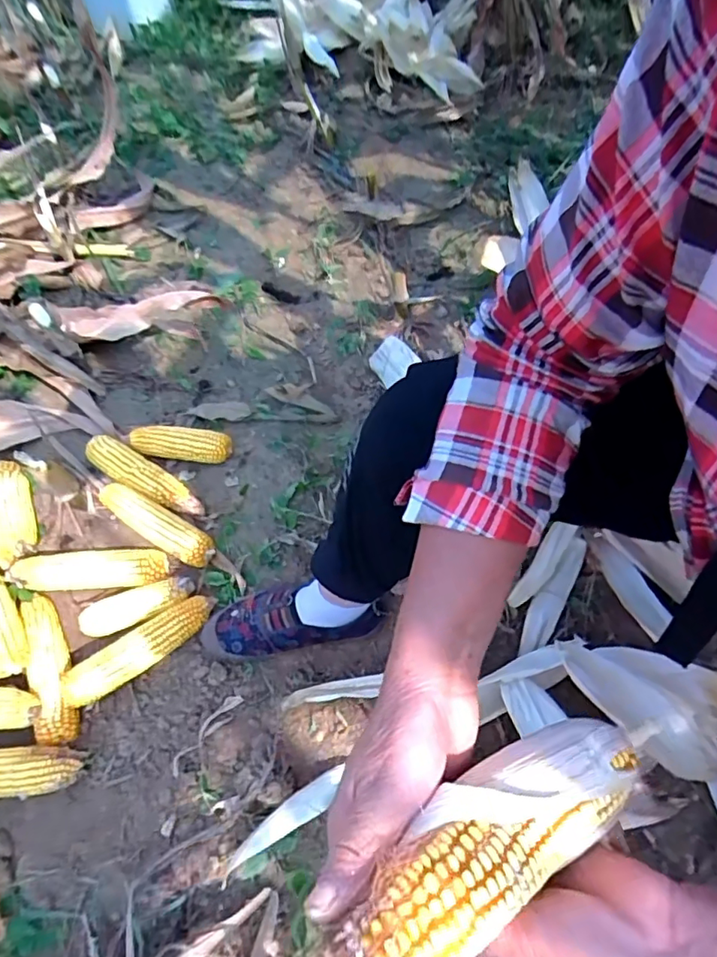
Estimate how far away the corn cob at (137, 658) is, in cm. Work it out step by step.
Opposite edges: (63, 697), (213, 604)
Physical size ~ 23.8 cm
Apparent size = sqrt((213 - 63)**2 + (697 - 604)**2) = 176 px
Focal length ~ 550 px
Depth = focal length * physical size / apparent size = 550 * 23.8 / 176 = 74.4 cm
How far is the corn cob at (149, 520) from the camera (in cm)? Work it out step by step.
Opposite edges: (99, 491), (211, 558)
Physical size ~ 20.1 cm
Apparent size = sqrt((211 - 99)**2 + (558 - 491)**2) = 131 px
Depth = focal length * physical size / apparent size = 550 * 20.1 / 131 = 84.4 cm
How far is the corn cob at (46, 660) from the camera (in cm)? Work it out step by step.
Opposite edges: (38, 594), (59, 746)
Physical size ~ 21.0 cm
Apparent size = sqrt((59 - 38)**2 + (746 - 594)**2) = 153 px
Depth = focal length * physical size / apparent size = 550 * 21.0 / 153 = 75.5 cm
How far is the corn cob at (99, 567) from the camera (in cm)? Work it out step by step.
Opposite edges: (6, 576), (170, 565)
Physical size ~ 23.5 cm
Apparent size = sqrt((170 - 6)**2 + (576 - 565)**2) = 164 px
Depth = focal length * physical size / apparent size = 550 * 23.5 / 164 = 78.8 cm
